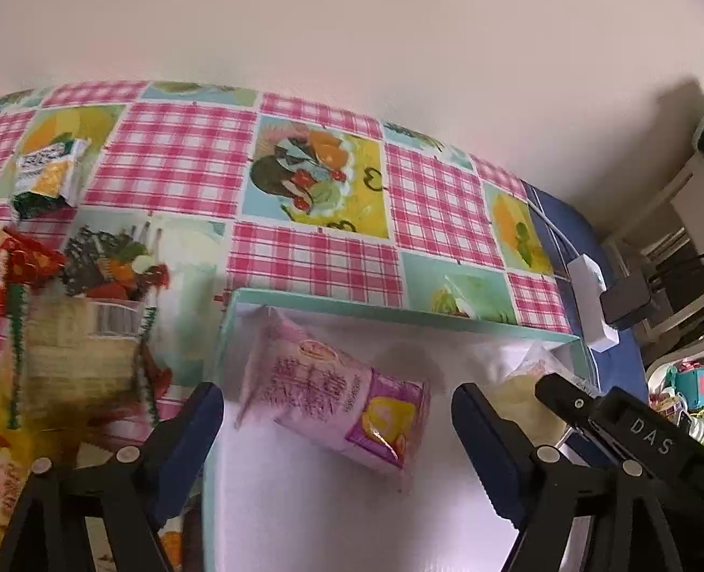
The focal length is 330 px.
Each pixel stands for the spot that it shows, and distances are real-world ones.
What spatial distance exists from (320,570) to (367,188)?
276 mm

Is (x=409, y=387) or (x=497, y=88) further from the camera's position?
(x=497, y=88)

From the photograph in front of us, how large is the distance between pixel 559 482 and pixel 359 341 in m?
0.149

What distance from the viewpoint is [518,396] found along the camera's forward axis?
0.592 feet

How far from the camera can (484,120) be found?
33.7 cm

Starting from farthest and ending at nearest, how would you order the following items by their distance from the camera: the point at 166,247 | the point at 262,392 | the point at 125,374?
the point at 166,247, the point at 262,392, the point at 125,374

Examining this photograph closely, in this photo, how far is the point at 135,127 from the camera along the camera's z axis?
21.6 centimetres

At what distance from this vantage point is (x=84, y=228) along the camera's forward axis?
170mm

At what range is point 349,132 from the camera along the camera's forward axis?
0.295 meters

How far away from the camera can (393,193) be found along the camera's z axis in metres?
0.285

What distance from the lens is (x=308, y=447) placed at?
15.9 cm

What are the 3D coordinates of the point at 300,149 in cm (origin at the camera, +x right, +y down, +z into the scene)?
(-4.3, -11.6, 26.4)

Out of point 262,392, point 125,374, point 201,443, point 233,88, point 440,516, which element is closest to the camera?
point 201,443

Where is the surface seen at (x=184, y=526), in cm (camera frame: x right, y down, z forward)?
(-7.9, 11.5, 11.3)

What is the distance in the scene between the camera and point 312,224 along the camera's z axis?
23.7 centimetres

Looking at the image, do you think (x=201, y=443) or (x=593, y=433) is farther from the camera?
(x=593, y=433)

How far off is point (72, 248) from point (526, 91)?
458 mm

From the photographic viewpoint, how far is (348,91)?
0.300m

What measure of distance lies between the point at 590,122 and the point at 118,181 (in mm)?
543

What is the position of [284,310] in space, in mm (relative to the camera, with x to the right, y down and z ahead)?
(-36, 13, 174)

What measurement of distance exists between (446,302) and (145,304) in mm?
210

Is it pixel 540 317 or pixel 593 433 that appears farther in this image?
pixel 540 317

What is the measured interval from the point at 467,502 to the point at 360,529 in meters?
0.075
